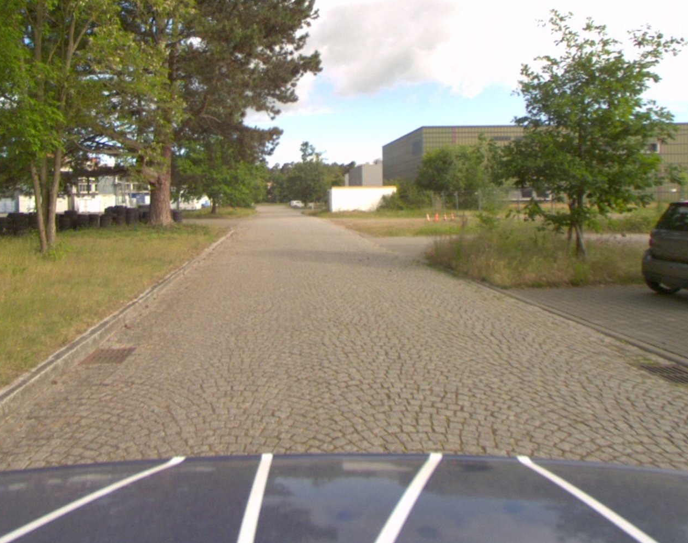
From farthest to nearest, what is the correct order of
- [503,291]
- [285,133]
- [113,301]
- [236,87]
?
[285,133] → [236,87] → [503,291] → [113,301]

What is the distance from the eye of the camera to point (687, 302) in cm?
907

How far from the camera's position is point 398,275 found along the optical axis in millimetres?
11658

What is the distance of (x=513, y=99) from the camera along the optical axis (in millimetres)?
12277

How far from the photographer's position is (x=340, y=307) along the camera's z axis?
814cm

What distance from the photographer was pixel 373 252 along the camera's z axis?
16.4 meters

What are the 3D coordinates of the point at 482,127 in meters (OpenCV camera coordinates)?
(16.50, -17.90, 63.08)

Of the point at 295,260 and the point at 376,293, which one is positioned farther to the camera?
the point at 295,260

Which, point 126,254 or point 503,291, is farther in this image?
point 126,254

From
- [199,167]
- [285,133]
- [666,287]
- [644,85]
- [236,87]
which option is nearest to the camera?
[666,287]

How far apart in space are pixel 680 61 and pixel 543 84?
234cm

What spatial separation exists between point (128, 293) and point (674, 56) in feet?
36.7

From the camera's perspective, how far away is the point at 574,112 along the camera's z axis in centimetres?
1017

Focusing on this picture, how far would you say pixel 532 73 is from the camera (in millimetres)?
10995

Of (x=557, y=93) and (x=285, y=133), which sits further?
(x=285, y=133)

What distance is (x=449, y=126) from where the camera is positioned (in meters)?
62.4

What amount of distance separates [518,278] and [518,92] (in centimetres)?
461

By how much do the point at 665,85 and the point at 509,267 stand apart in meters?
4.52

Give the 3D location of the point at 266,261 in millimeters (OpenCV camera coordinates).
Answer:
(-2258, -295, 13930)

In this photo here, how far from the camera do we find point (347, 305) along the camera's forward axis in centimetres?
830

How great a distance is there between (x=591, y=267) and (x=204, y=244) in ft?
37.3

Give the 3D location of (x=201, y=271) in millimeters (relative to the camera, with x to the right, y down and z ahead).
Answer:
(-3618, 8, 12184)

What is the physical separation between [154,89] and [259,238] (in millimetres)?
11550
